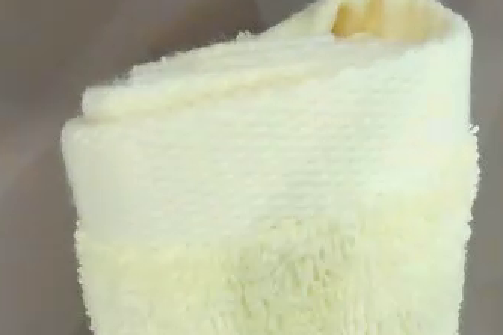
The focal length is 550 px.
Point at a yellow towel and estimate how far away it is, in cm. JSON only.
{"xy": [274, 184], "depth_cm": 7.9}
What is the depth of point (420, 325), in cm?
9.4
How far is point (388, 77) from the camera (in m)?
0.08
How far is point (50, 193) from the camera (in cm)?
12.1
